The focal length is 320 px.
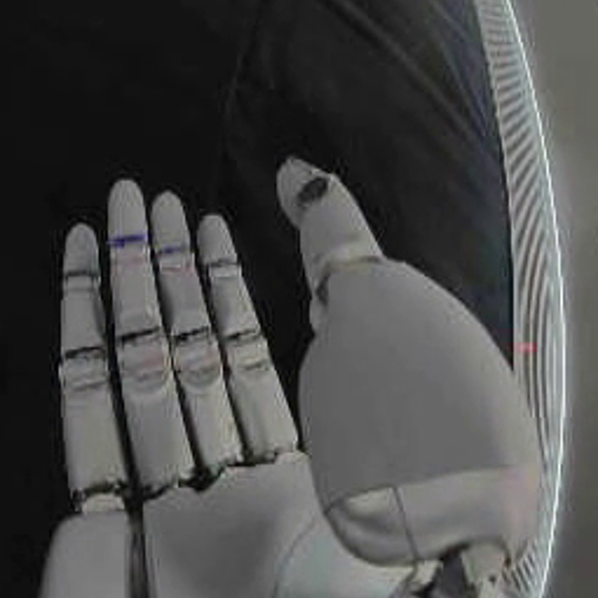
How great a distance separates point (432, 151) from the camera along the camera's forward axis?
1.049 m

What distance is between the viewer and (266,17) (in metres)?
0.659

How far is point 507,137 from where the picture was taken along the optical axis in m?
1.522

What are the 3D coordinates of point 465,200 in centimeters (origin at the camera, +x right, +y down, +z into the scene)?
(68.0, -31.6, 116.3)

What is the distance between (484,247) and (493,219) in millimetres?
223

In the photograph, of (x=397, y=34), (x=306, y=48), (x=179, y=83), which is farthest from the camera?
(x=397, y=34)

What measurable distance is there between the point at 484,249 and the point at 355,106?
2.608 feet

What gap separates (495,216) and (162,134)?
1481 mm

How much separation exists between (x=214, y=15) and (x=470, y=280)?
109.2cm

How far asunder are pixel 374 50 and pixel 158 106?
76.0cm

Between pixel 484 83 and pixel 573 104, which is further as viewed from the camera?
pixel 484 83

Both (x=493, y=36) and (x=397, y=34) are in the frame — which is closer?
(x=397, y=34)

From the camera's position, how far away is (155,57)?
0.495m

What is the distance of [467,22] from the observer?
5.267 feet

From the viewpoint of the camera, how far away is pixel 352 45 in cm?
84.9

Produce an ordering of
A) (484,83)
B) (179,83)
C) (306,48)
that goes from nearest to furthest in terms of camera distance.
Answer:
(179,83)
(306,48)
(484,83)

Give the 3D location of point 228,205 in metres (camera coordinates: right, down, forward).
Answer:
(-0.131, -0.139, 0.571)

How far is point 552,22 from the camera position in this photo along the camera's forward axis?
4.029 ft

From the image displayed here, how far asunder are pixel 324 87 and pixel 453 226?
0.636 metres

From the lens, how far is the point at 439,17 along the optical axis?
1.311 m

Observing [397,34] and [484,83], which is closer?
[397,34]

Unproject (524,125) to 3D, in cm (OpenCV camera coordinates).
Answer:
(129.1, -78.1, 143.2)

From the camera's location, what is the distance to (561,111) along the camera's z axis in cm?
121.9
